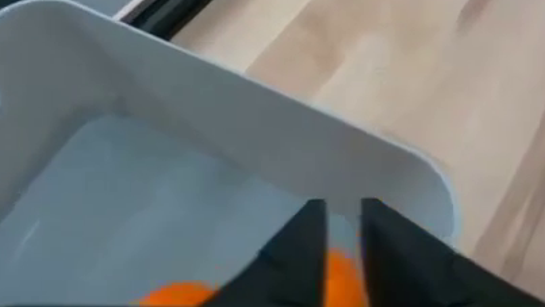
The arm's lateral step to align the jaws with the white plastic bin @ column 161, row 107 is 82 millimetres left.
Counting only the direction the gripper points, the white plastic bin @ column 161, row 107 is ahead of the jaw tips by 113 millimetres.
